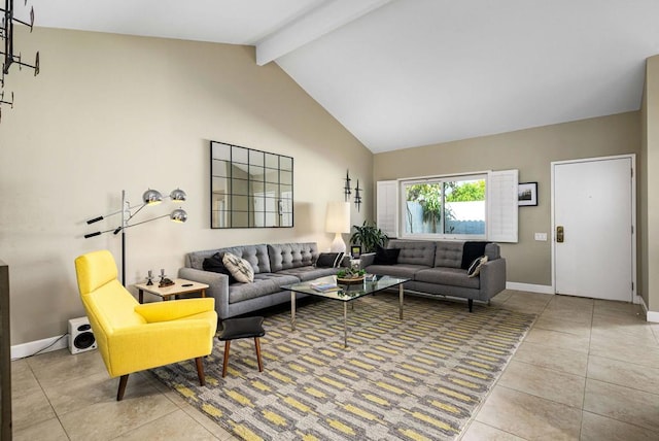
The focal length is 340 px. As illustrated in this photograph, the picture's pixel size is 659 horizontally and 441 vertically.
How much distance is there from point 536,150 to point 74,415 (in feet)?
20.8

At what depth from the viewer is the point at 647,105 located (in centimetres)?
387

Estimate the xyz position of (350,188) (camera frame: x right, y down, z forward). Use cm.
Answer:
(42, -64, 675)

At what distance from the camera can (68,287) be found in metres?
3.28

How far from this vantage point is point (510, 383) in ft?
8.18

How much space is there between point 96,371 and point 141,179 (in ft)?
6.47

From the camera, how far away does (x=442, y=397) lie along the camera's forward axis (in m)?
2.30

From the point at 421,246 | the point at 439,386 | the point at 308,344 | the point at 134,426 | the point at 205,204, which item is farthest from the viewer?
the point at 421,246

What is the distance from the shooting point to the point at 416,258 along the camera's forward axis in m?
5.56

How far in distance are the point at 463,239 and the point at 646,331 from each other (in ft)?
9.37

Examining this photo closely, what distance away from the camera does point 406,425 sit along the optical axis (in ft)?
6.55

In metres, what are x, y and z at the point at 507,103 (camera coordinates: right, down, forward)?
(2.63, -1.73, 5.07)

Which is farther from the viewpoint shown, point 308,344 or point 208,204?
point 208,204

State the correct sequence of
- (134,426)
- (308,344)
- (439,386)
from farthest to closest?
(308,344) > (439,386) > (134,426)

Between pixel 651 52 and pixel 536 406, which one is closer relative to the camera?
pixel 536 406

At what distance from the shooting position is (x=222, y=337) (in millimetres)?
2504

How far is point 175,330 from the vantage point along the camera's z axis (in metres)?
2.29

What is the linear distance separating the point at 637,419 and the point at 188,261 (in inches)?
165

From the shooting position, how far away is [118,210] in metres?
3.61

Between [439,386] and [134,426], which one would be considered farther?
[439,386]

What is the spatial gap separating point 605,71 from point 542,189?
71.0 inches

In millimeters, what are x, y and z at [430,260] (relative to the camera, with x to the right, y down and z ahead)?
(1607, 628, 5418)

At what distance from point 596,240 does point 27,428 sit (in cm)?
649
